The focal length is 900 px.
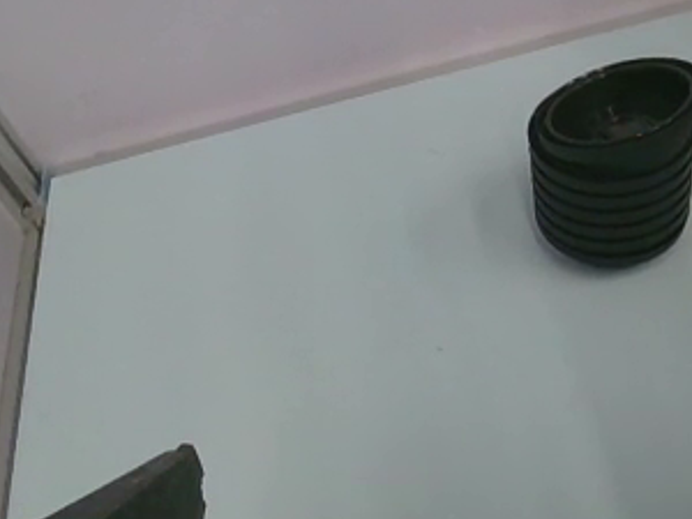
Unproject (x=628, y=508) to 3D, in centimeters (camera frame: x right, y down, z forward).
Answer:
(13.6, 12.0, 41.3)

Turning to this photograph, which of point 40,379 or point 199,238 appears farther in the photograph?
point 199,238

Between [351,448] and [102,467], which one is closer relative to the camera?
[351,448]

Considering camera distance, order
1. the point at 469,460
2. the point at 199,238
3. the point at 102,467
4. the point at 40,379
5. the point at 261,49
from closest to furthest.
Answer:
the point at 469,460 → the point at 102,467 → the point at 40,379 → the point at 199,238 → the point at 261,49

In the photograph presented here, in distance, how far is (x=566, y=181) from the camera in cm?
46.8

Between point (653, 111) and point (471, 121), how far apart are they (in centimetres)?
16.7

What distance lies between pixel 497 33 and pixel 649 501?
39.5 cm

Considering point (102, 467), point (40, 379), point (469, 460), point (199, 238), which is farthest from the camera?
point (199, 238)

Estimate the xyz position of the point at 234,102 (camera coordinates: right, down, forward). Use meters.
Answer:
(-0.081, -0.116, 0.711)

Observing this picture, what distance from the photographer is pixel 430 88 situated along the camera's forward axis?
0.66 meters

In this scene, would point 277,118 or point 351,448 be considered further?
point 277,118

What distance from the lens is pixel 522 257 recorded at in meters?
0.54

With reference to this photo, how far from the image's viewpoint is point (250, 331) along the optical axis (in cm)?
55.5

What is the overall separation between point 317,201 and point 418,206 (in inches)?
2.80

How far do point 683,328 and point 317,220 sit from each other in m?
0.25

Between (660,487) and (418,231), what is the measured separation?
22.8cm

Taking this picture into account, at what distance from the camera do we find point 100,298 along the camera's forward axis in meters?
0.61

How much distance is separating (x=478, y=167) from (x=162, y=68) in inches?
9.64

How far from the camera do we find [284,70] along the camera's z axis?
0.69m

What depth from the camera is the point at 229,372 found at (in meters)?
0.54

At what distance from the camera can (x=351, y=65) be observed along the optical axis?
0.70 meters

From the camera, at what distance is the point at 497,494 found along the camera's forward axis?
438 millimetres

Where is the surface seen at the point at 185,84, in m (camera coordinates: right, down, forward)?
(-0.114, -0.126, 0.697)
